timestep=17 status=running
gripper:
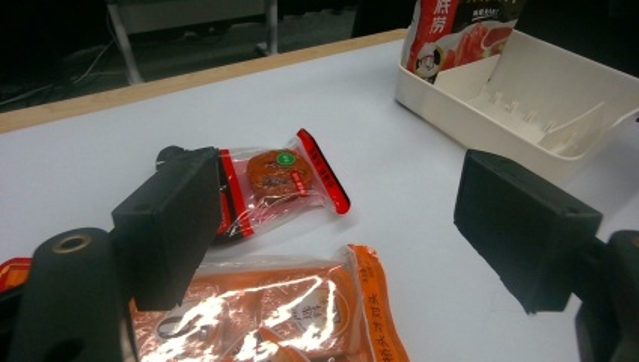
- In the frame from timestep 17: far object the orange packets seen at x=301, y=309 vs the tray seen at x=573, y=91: the tray
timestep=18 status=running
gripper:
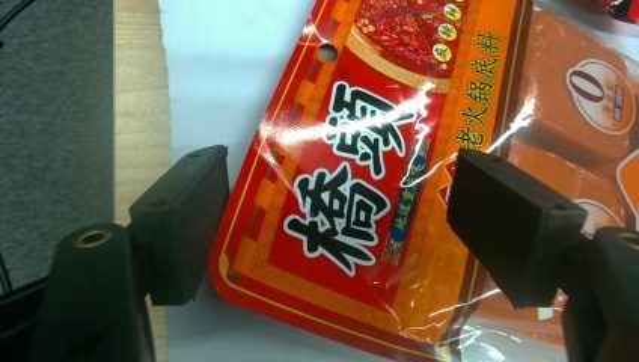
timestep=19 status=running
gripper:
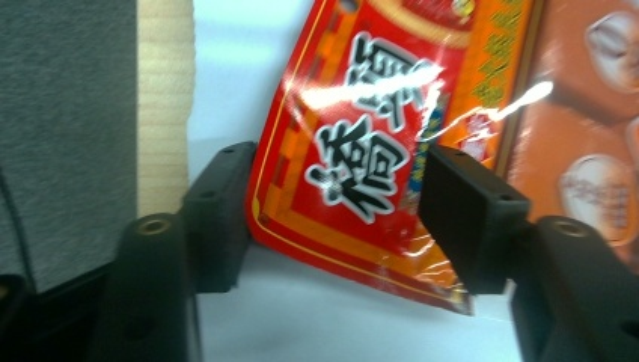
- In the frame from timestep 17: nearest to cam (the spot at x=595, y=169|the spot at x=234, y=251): the spot at x=234, y=251
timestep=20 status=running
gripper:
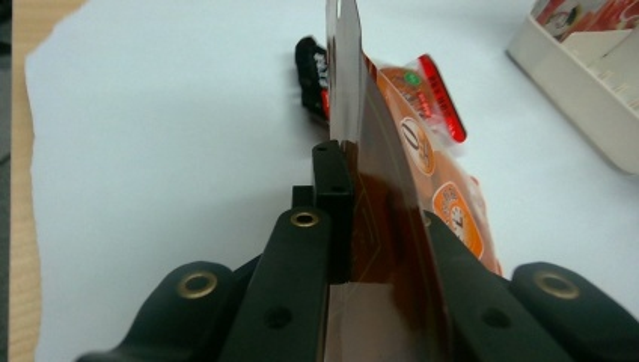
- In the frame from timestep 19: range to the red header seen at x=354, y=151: 0.114 m
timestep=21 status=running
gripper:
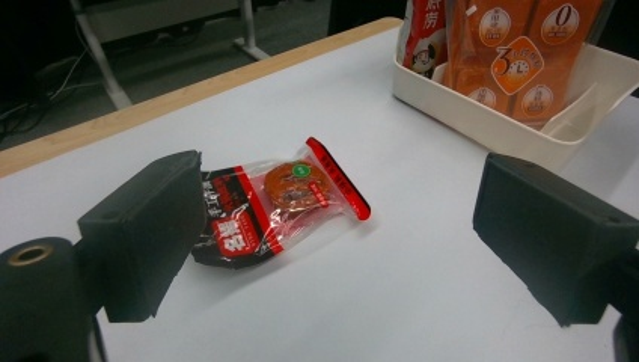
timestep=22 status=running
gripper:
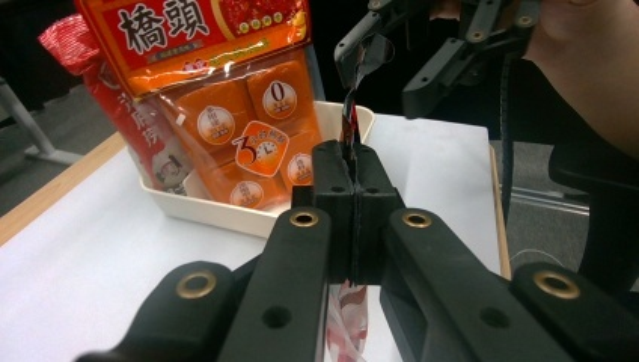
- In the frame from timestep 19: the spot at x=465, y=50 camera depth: 0.130 m
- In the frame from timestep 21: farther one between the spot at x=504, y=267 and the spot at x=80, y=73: the spot at x=80, y=73
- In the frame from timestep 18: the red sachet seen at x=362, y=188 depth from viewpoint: 0.115 m
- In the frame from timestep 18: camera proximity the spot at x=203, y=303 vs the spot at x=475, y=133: the spot at x=203, y=303
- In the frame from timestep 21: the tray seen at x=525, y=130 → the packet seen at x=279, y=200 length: 0.248 m
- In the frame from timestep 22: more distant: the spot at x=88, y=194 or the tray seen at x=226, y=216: the spot at x=88, y=194
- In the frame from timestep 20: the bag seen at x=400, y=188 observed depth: 0.072 m
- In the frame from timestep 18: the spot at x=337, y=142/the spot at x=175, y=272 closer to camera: the spot at x=175, y=272
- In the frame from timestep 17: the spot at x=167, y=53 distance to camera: 1.864 m
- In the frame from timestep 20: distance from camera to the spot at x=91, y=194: 0.207 m
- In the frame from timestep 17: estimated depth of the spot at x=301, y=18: 2.405 m
